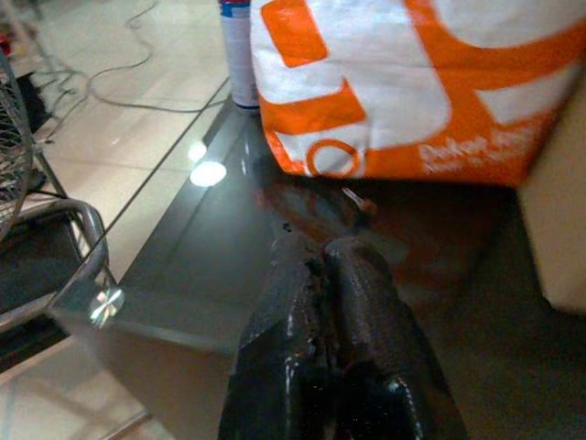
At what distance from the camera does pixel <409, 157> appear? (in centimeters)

Roughly 34.8 cm.

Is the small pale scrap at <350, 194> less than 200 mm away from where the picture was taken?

No.

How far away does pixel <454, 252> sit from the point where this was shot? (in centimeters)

Maybe 32.8 cm.

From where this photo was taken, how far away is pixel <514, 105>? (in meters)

Roughly 0.299 m.

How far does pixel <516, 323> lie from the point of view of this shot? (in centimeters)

Maybe 27.8 cm.

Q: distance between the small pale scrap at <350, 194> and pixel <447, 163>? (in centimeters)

Somewhere around 9.9 cm.

